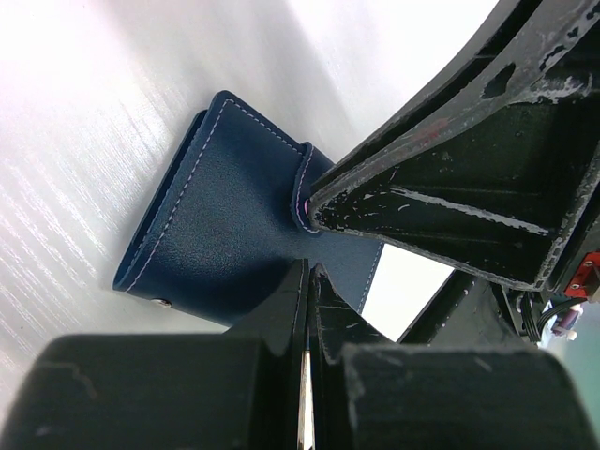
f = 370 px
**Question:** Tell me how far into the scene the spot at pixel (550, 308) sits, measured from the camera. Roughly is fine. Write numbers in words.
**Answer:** twelve inches

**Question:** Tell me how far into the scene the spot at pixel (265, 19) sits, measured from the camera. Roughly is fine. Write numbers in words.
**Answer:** six inches

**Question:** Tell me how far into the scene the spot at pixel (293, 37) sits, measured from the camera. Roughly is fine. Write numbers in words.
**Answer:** six inches

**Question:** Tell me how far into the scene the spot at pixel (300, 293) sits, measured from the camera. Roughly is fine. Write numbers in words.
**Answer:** four inches

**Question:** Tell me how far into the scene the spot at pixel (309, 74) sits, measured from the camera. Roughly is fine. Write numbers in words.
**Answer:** seven inches

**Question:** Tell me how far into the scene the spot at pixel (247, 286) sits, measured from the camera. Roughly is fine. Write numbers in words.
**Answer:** five inches

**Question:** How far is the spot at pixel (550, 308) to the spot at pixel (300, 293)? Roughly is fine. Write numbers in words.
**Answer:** eleven inches

